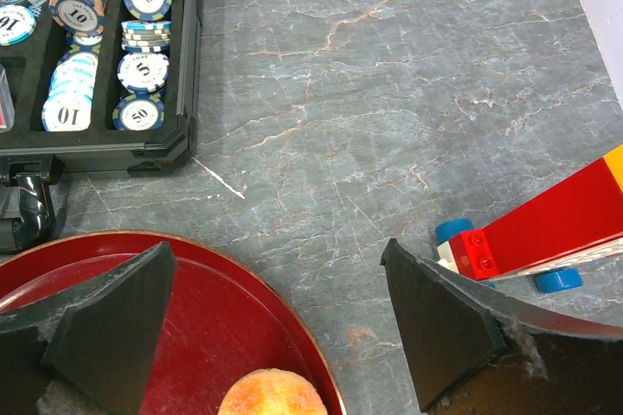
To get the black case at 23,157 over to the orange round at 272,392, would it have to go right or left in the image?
Right.
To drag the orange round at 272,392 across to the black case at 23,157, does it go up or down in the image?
Up.
